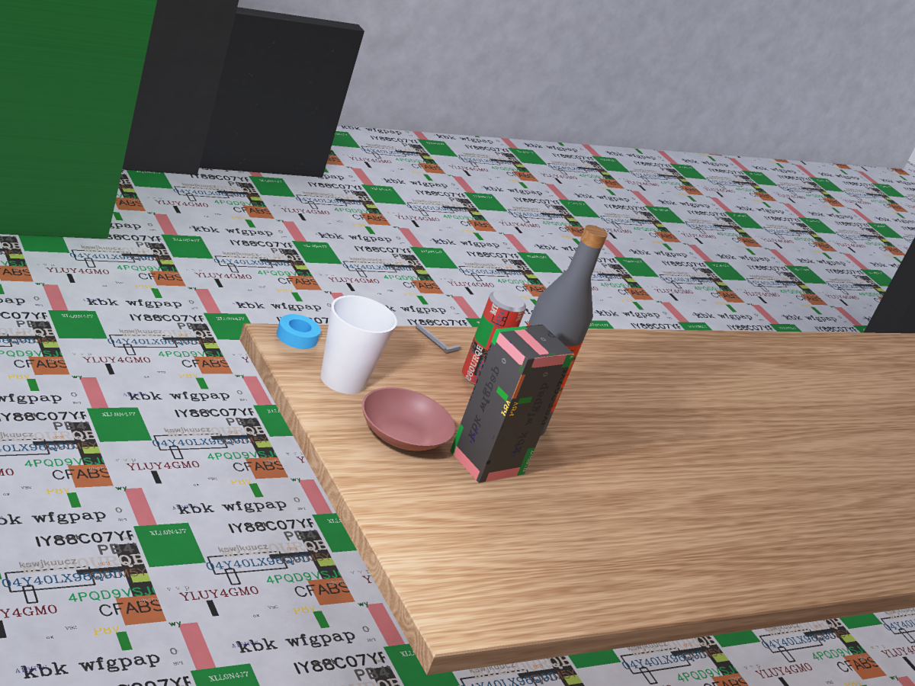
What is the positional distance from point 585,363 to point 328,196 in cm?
241.1

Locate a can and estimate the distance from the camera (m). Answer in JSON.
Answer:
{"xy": [492, 318], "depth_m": 1.865}

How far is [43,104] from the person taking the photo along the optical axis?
11.142 feet

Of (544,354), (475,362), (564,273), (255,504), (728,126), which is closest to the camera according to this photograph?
(544,354)

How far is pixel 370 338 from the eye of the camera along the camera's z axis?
1.745 metres

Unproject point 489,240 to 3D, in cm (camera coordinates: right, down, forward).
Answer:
(10.3, -33.2, 444.5)

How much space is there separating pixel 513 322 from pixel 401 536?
0.406 meters

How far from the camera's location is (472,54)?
497.4 centimetres

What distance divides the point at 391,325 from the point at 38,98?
1.941 m

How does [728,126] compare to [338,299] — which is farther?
[728,126]

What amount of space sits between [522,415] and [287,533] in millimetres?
1320

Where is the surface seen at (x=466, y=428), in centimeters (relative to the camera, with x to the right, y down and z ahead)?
(1.1, 10.8, 173.0)

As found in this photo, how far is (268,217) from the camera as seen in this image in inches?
161.40

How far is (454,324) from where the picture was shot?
12.781 feet

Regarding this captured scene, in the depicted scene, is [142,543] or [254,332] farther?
[142,543]

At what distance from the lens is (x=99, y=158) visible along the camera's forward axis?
11.637 feet

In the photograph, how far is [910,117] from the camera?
638.8cm

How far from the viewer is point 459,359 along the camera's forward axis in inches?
77.46

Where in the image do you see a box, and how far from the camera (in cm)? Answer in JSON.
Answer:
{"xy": [511, 402], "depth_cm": 165.9}
